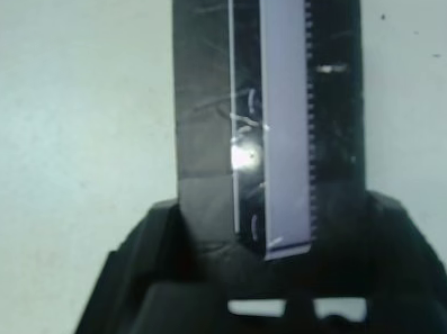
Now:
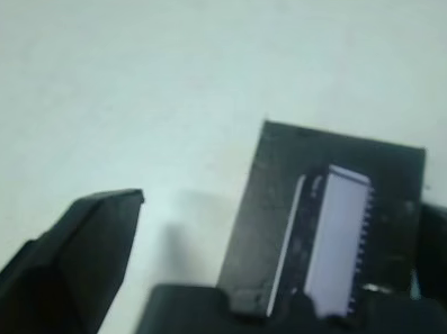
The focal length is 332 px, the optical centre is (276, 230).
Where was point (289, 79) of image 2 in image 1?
out of view
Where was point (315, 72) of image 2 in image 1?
out of view
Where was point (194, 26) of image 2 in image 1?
out of view
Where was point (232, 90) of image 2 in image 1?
out of view
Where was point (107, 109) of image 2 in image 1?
out of view
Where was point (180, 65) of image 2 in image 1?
out of view
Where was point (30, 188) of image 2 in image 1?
out of view
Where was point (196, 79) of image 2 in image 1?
out of view
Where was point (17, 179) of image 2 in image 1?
out of view
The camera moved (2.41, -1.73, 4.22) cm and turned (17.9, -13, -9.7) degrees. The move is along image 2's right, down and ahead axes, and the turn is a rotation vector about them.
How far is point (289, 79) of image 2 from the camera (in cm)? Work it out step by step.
Match in image 1: out of view, so can't triangulate
Estimated depth ~ 13.7 cm
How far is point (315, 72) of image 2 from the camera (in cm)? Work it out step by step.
Match in image 1: out of view, so can't triangulate
Estimated depth ~ 13.8 cm
